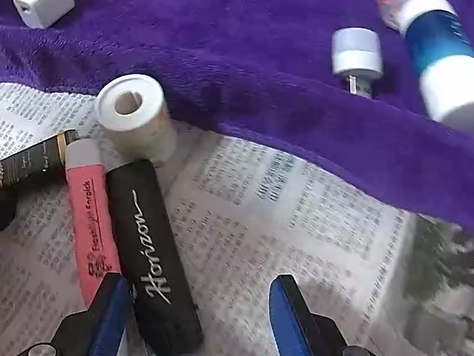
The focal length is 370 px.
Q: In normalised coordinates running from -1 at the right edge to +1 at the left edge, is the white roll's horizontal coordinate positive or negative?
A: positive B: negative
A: A
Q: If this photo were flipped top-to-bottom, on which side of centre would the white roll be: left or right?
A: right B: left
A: B
